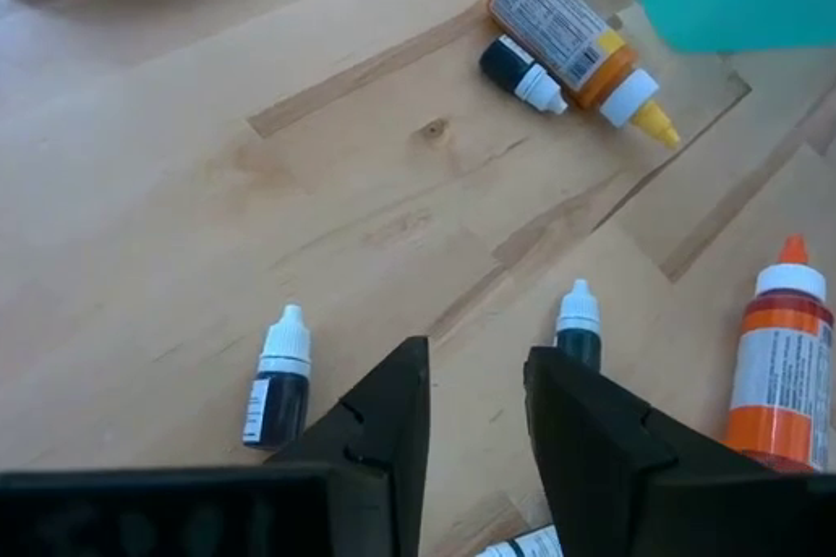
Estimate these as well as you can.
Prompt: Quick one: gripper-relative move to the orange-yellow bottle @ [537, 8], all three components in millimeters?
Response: 39 mm right / 88 mm up / 185 mm forward

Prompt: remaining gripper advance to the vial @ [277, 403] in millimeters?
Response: Approximately 47 mm

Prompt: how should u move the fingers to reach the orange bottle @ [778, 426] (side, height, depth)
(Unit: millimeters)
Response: 123 mm right / 71 mm down / 73 mm forward

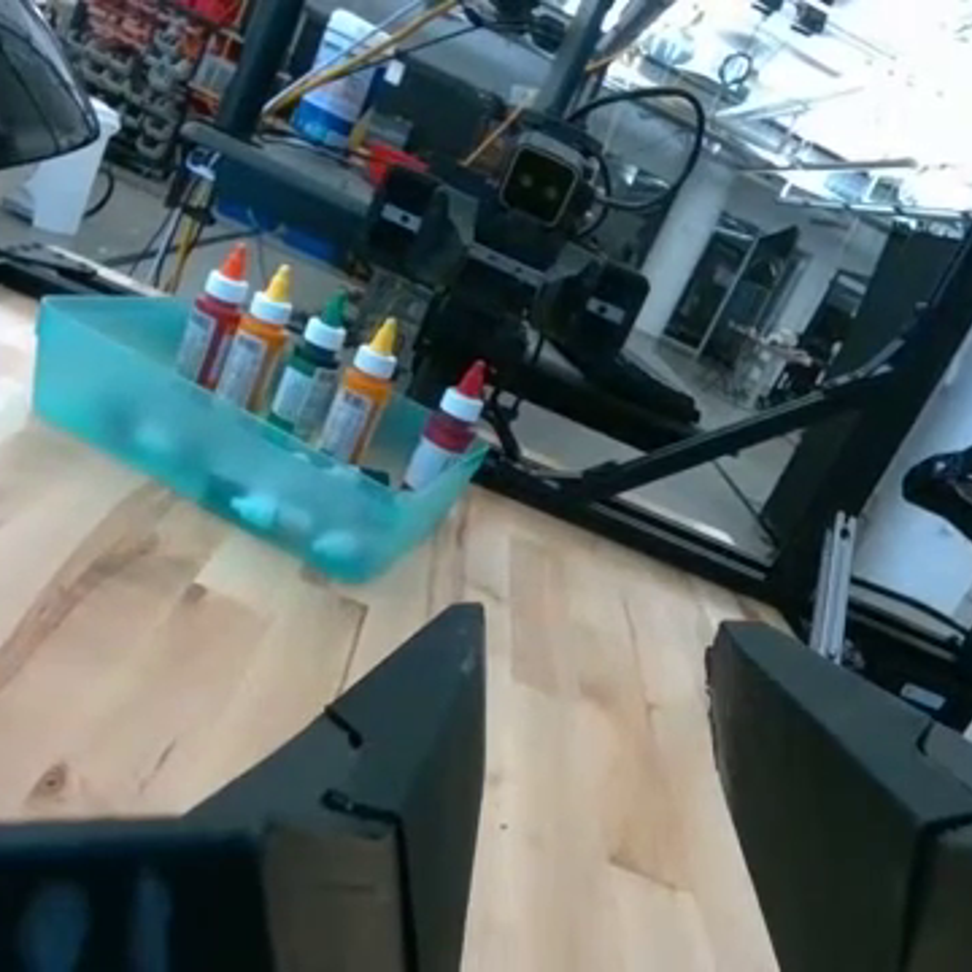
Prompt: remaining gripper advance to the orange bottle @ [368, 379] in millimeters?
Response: Approximately 380 mm

